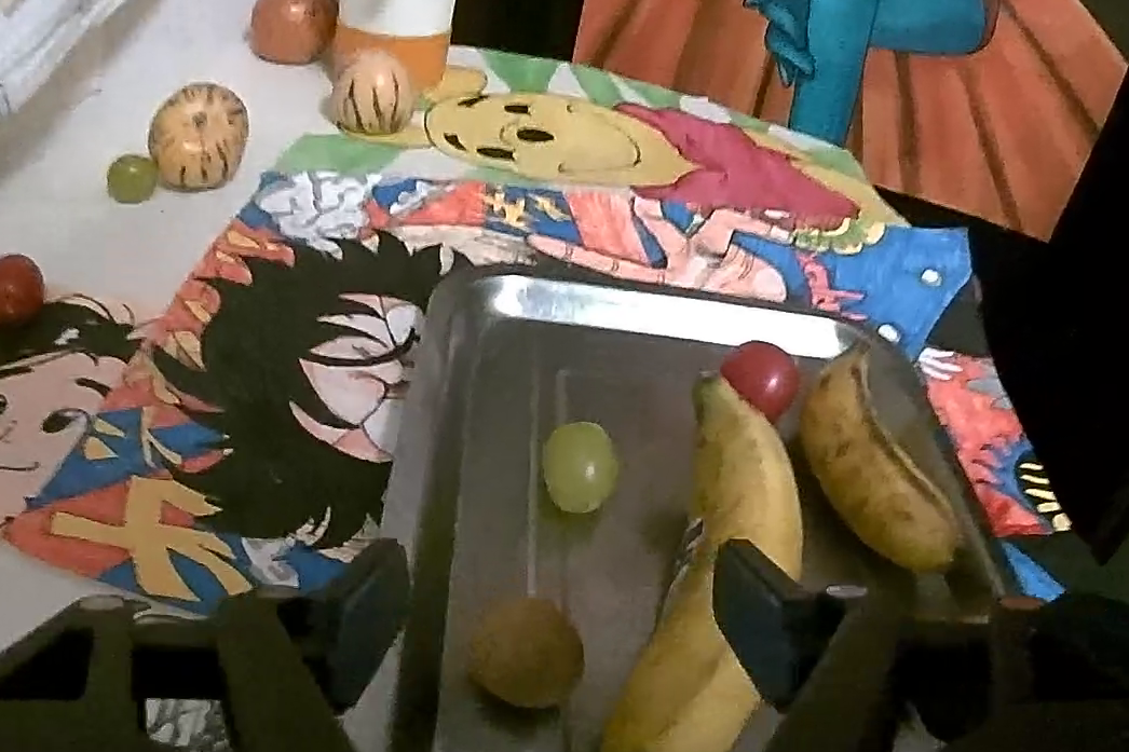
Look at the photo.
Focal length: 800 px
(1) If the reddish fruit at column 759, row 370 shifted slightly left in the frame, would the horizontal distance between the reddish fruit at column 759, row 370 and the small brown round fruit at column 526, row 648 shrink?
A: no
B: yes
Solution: B
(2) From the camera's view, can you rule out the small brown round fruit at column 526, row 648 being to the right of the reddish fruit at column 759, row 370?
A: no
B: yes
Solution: B
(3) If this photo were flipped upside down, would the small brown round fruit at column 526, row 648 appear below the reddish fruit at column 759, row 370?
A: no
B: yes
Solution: A
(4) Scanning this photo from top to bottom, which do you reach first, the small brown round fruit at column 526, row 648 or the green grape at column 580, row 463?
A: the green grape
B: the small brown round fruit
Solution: A
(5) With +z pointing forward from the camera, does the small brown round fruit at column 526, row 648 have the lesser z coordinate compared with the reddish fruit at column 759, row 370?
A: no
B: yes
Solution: B
